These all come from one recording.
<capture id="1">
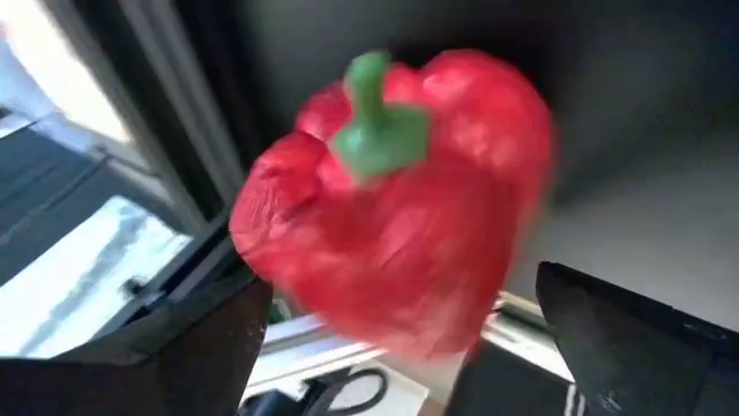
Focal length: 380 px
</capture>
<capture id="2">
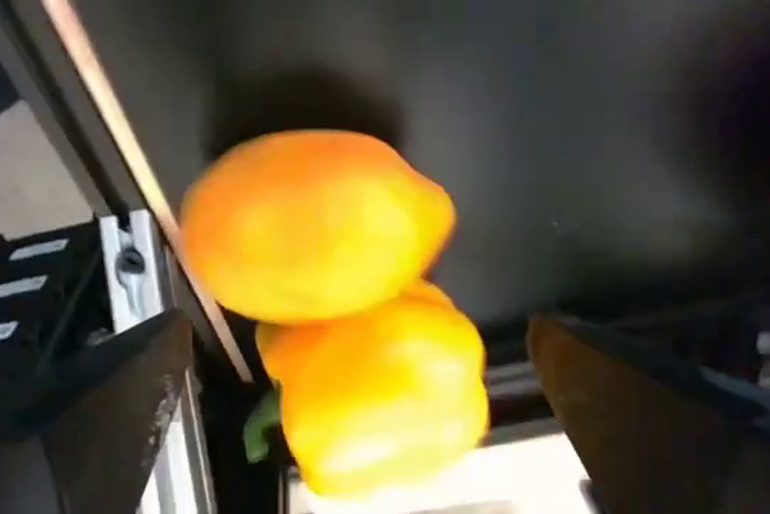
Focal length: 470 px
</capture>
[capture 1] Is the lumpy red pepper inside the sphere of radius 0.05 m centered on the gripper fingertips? yep
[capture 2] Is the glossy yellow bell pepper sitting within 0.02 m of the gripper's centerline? nope
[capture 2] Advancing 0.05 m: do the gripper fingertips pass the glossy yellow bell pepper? yep
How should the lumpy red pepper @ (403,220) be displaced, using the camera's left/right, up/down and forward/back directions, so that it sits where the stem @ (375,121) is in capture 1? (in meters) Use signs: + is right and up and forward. -0.01, 0.02, 0.00
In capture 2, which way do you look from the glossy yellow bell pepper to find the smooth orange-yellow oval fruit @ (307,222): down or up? up
